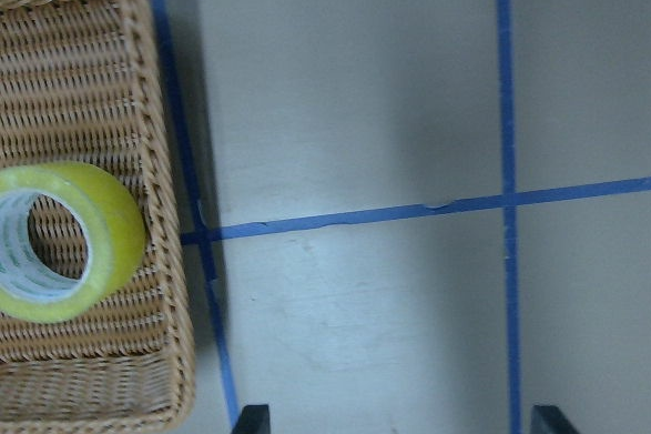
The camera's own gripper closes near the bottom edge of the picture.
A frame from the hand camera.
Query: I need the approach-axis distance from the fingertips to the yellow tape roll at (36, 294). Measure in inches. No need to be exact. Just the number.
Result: 9
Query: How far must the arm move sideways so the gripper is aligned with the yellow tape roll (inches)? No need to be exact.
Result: left by 10
